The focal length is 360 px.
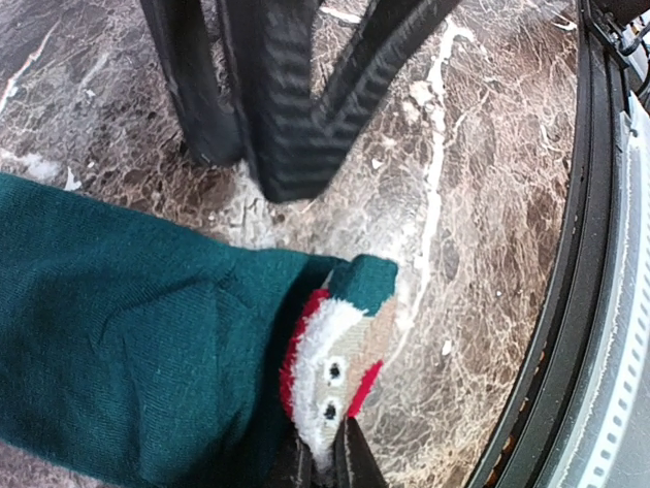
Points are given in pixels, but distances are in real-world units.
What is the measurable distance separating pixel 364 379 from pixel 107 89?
12.5 cm

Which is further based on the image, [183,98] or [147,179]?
[147,179]

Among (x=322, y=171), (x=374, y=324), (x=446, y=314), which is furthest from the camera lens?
(x=446, y=314)

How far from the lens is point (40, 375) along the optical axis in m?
0.075

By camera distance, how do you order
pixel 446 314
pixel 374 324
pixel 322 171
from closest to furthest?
1. pixel 322 171
2. pixel 374 324
3. pixel 446 314

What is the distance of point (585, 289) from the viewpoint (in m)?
0.152

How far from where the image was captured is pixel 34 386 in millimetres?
73

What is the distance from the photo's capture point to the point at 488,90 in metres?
0.155

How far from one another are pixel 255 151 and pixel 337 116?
0.054 ft

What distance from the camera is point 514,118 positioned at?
0.516 ft

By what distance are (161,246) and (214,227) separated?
0.017 m

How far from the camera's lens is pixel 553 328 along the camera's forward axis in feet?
0.460

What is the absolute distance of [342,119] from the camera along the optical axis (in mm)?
63

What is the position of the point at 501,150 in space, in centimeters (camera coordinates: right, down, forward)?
(8.3, -4.4, 14.9)

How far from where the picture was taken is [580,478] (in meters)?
0.128

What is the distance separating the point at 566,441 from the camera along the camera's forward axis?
0.131 metres

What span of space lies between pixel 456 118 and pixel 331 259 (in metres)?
0.089

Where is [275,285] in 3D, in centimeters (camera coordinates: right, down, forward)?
(-1.4, 1.2, 10.1)

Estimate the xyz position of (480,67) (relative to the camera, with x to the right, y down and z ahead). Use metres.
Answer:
(0.082, -0.092, 0.158)

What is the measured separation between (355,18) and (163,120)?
0.320ft

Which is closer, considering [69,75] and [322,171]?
[322,171]

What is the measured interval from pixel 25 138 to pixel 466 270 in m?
0.169

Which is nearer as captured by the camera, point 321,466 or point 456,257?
point 321,466
